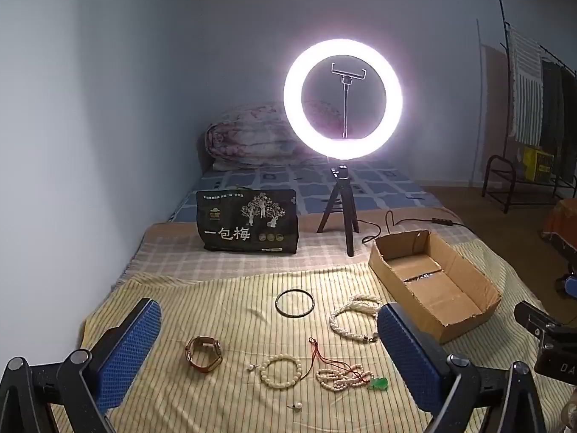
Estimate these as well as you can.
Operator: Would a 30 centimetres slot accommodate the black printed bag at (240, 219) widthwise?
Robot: Yes.
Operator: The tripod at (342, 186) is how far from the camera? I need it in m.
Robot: 0.573
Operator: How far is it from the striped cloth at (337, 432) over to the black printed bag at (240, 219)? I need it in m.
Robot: 0.472
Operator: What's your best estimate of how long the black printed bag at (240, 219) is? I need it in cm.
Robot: 23.9
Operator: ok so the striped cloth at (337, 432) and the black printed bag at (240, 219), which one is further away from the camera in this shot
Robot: black printed bag
